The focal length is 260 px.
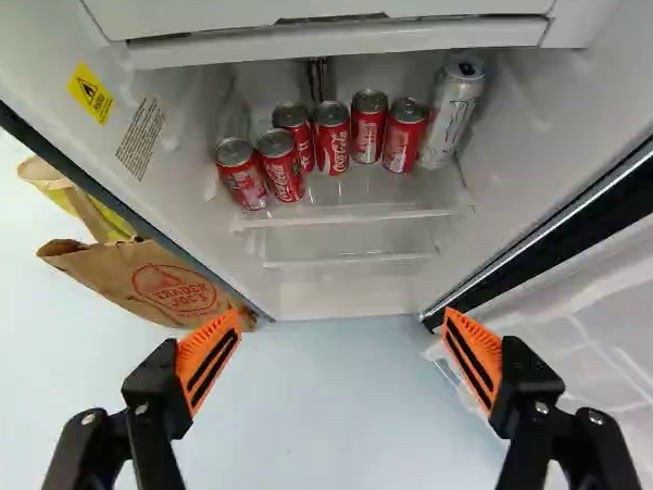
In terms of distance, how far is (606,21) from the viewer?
18.7 cm

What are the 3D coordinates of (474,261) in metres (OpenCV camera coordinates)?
(0.247, 0.027, 0.420)

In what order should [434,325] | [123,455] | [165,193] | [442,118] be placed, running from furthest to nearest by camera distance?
[434,325] → [442,118] → [165,193] → [123,455]

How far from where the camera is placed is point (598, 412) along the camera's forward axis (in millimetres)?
92

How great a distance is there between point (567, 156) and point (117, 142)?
0.396 m

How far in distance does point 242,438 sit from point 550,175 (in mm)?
781

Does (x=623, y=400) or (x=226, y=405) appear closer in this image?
(x=623, y=400)

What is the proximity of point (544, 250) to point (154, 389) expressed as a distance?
1.233 ft

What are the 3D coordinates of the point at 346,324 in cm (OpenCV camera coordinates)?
(5.7, 22.8, 73.3)

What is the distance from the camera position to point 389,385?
0.653 meters

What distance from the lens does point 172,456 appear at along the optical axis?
0.087 meters

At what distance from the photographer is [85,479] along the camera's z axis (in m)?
0.082

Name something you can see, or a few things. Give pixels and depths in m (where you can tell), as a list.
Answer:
- shelf (350, 213)
- yellow bag (120, 221)
- brown paper bag (161, 286): 0.602 m
- taller silver can (452, 110): 0.354 m
- pale floor (339, 405): 0.639 m

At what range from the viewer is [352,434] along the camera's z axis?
0.609 meters

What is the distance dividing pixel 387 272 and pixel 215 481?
2.113 feet

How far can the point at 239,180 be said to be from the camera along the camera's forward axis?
36.9cm

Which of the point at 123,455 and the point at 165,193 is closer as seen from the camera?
the point at 123,455

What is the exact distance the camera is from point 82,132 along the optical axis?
7.34 inches
